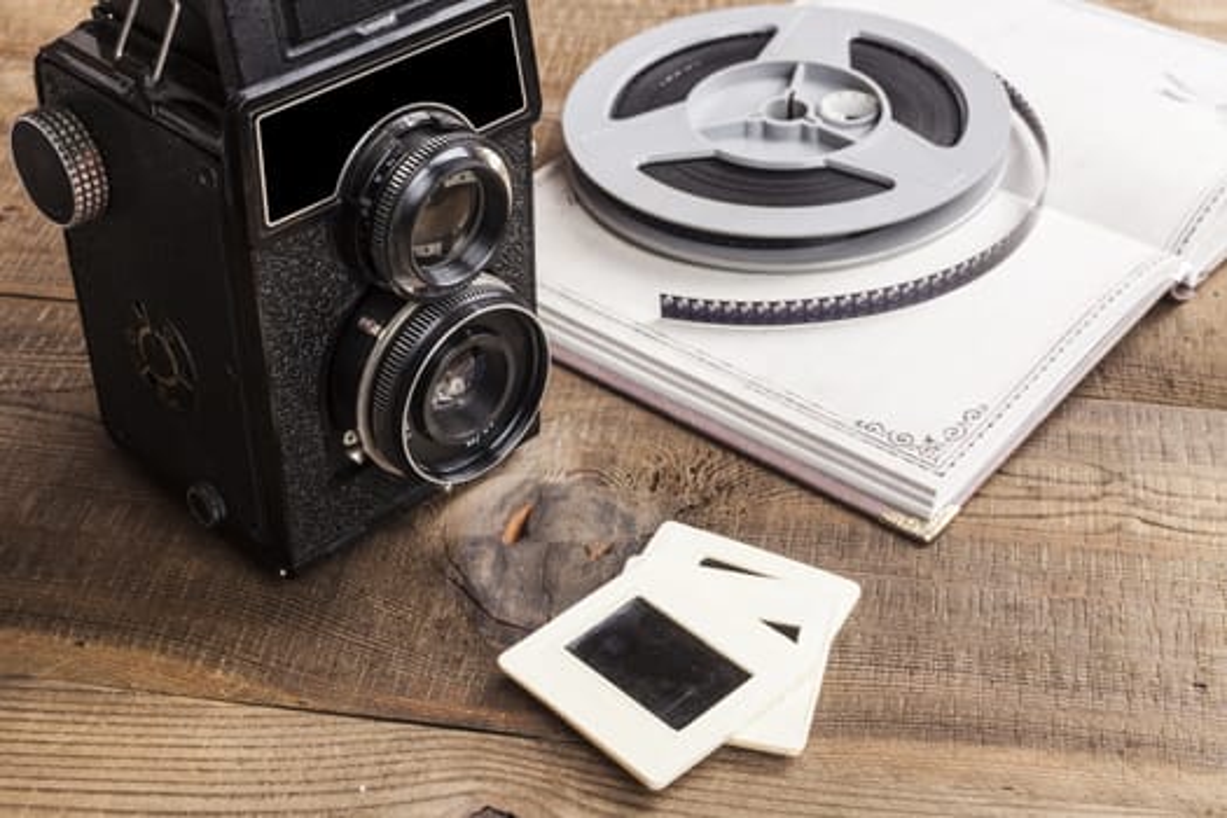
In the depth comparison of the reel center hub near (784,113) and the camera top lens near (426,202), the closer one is the camera top lens.
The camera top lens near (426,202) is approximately 4.4 cm in width.
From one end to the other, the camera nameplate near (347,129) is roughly 6.7 cm.
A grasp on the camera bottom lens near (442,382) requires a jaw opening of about 5.0 cm.
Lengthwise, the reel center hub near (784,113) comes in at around 5.9 cm.
